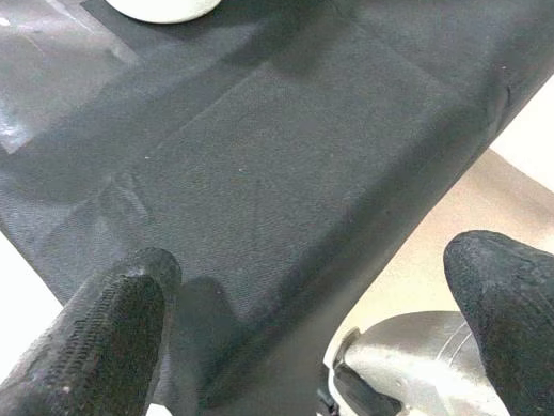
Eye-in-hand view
front-most of the spot at 124,393, the spot at 291,211: spot at 124,393
farther of the spot at 348,393 and the spot at 426,203: spot at 348,393
the spot at 79,182 range from camera (millimetres): 149
distance from camera to the spot at 418,322 (millimetres): 408
the spot at 426,203 / the spot at 124,393 distance (millimetres): 136
the spot at 93,137 observed depth (millimetres): 159
